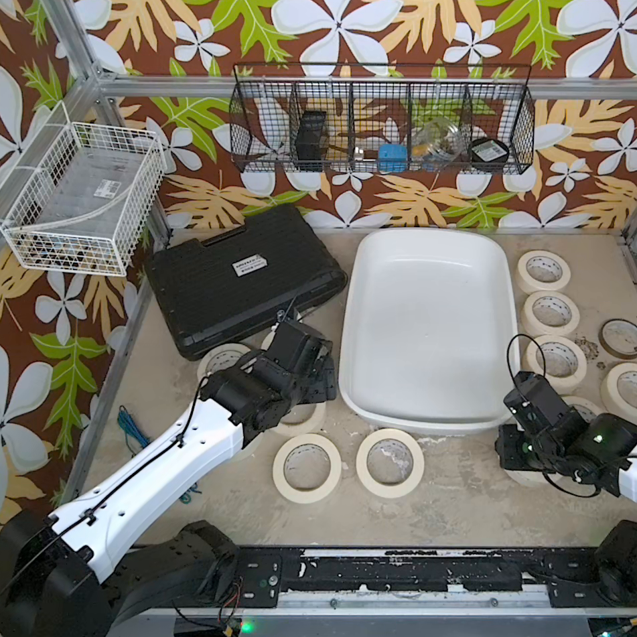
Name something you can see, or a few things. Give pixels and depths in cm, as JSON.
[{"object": "black wire basket", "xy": [302, 118], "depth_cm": 99.5}, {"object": "black base rail", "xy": [273, 575], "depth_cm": 75.5}, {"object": "white wire basket", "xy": [83, 198], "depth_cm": 80.2}, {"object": "aluminium frame", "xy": [123, 285], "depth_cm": 110.2}, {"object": "black plastic tool case", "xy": [273, 267], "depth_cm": 106.8}]
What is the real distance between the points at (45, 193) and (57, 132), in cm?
11.5
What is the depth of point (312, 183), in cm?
117.6
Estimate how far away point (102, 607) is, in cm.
41.1
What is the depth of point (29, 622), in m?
0.41
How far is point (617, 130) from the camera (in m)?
1.06
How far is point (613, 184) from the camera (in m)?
1.17
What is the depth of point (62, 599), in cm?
38.0
